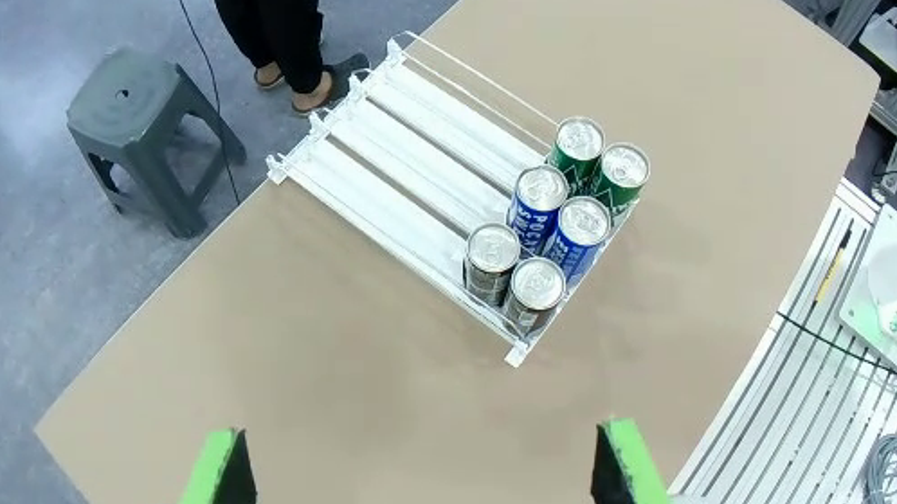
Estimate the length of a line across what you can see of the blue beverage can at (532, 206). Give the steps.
Physical size ≈ 4.3 cm
Endpoints: (513, 197), (555, 216)
Size in pixels = √((555 - 513)² + (216 - 197)²) = 46 px
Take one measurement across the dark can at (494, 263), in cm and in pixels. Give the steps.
Physical size ≈ 4.6 cm
Endpoints: (466, 253), (512, 270)
Size in pixels = √((512 - 466)² + (270 - 253)²) = 49 px
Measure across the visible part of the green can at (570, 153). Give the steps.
Physical size ≈ 4.7 cm
Endpoints: (553, 147), (597, 163)
Size in pixels = √((597 - 553)² + (163 - 147)²) = 47 px
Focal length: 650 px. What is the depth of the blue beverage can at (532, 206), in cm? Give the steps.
Depth = focal length × physical size / size in pixels = 650 × 4.3 / 46 = 60.8 cm
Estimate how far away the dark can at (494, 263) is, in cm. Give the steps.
Depth = focal length × physical size / size in pixels = 650 × 4.6 / 49 = 61.0 cm
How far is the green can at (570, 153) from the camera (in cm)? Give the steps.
Depth = focal length × physical size / size in pixels = 650 × 4.7 / 47 = 65.0 cm
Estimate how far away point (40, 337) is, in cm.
160.8
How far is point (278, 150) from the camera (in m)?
1.863
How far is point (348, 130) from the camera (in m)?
0.806
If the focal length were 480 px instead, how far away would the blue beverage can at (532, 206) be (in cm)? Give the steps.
Depth = focal length × physical size / size in pixels = 480 × 4.3 / 46 = 44.9 cm
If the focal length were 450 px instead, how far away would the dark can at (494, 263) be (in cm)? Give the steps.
Depth = focal length × physical size / size in pixels = 450 × 4.6 / 49 = 42.2 cm
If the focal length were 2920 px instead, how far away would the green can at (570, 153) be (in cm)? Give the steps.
Depth = focal length × physical size / size in pixels = 2920 × 4.7 / 47 = 292.0 cm
